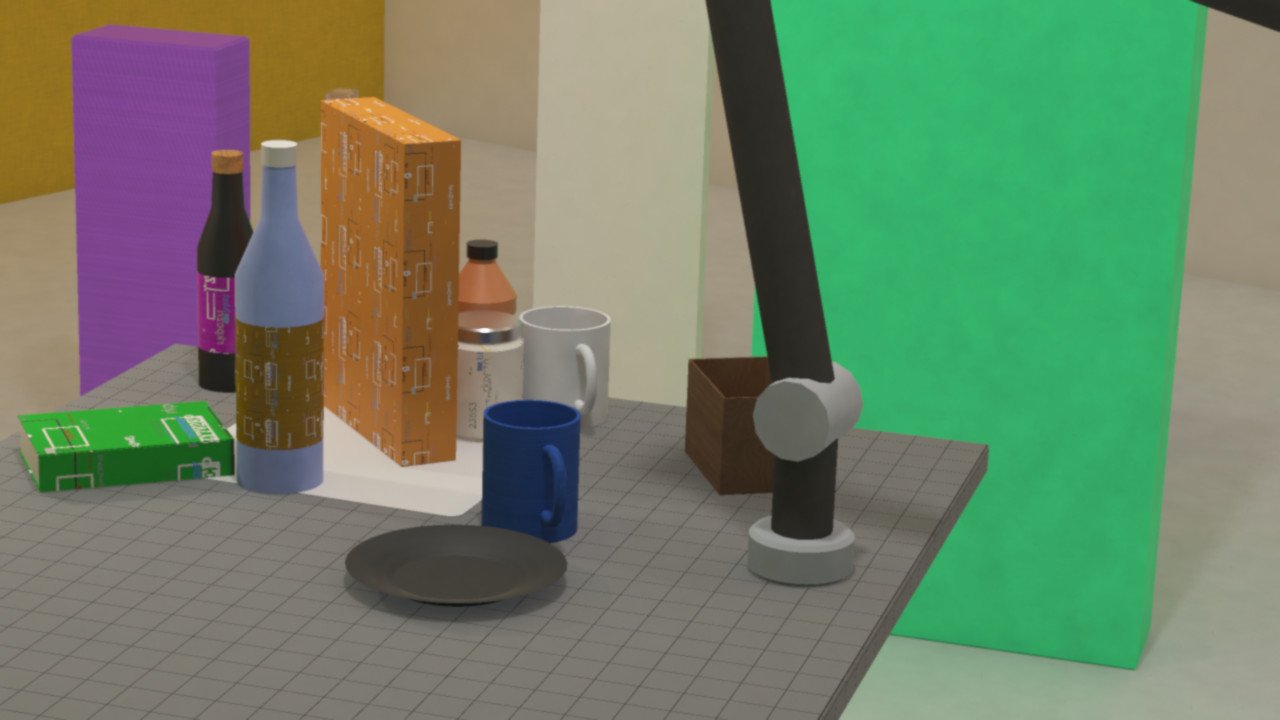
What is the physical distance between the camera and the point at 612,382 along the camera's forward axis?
4016 mm

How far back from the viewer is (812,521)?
2.177m

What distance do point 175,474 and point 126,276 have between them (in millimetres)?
1582

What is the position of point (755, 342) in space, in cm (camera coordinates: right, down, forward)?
(15.5, -2.3, 363.4)

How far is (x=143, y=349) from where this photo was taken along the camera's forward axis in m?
3.922

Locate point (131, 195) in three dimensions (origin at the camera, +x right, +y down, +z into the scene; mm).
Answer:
(-726, -235, 3863)

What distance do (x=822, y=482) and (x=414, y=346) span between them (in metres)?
0.429

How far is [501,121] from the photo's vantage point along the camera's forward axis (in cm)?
670.0

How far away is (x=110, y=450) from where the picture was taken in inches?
92.16

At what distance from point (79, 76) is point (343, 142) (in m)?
1.474

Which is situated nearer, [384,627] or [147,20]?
[384,627]

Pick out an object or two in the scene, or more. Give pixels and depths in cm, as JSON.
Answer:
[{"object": "box", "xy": [391, 277], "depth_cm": 240.1}, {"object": "bottle", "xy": [219, 272], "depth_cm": 259.4}]

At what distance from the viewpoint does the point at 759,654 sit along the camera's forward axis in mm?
2038

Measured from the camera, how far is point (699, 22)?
150.90 inches

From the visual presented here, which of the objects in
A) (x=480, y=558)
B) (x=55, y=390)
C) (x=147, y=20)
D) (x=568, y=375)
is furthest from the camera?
(x=147, y=20)

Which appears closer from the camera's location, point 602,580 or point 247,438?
point 602,580

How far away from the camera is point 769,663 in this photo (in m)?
2.022

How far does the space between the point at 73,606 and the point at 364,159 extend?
542mm
